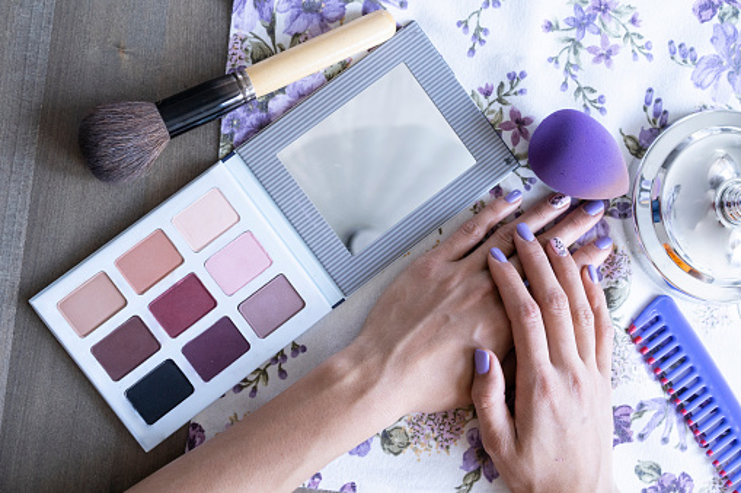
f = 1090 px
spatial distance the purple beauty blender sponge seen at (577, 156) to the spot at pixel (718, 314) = 12.7 centimeters.
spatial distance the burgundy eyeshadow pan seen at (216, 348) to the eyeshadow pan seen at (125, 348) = 4.8 centimeters.
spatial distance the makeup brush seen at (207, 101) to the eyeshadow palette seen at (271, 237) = 8.0 centimeters.
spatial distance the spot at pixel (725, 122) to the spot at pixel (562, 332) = 14.7 centimeters.
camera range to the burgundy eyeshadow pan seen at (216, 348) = 58.2 centimeters.
